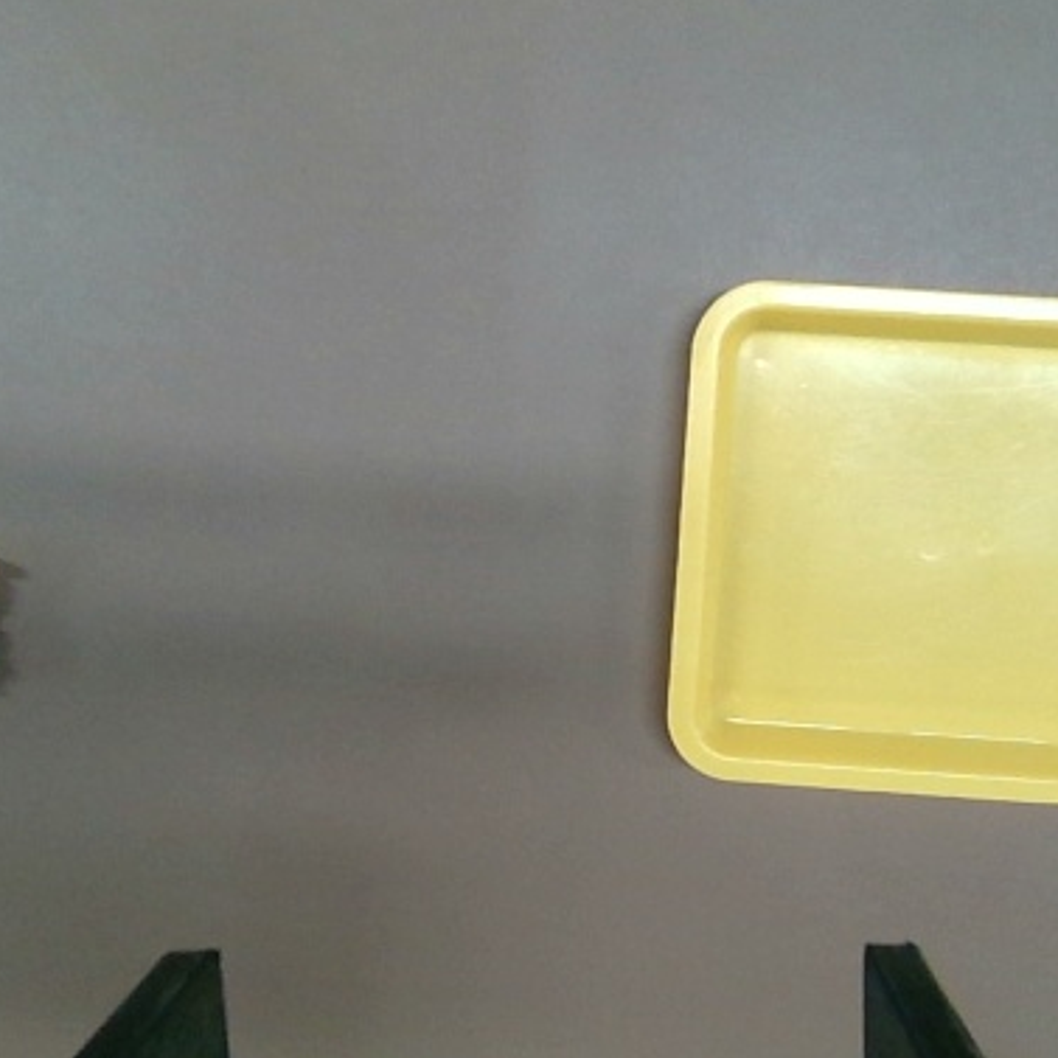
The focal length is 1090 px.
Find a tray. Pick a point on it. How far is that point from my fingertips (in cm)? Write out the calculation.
Where the fingertips would meet: at (546, 966), depth: about 16.4 cm
Tray: at (1008, 537), depth: about 58.3 cm
Forward = object depth - fingertip depth = 58.3 - 16.4 = 41.9 cm
Right of the fingertips: about 22.1 cm
Down from the fingertips: about -7.8 cm
Distance = sqrt(forward^2 + right^2 + down^2) = sqrt(41.9^2 + 22.1^2 + (-7.8)^2) = 48.0 cm
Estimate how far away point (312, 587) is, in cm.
60.8
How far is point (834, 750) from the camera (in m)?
0.60
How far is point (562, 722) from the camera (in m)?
0.62
